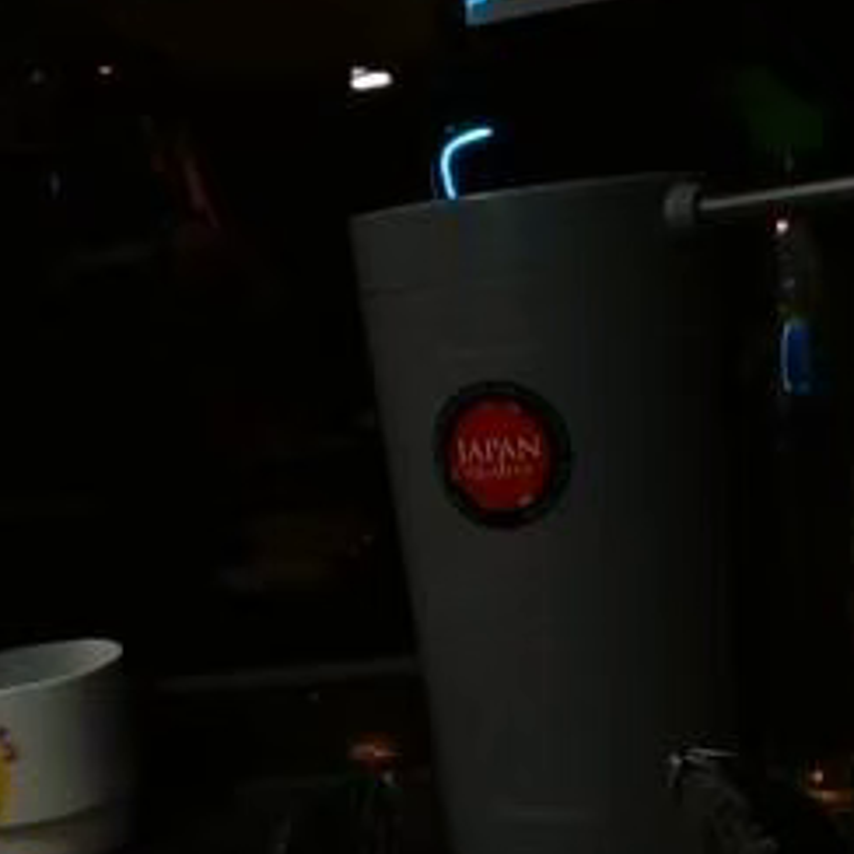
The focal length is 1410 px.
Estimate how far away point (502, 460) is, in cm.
45.6
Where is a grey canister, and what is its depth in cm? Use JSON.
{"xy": [544, 323], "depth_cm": 44.6}
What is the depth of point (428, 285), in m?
0.457
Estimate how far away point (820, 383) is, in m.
0.499
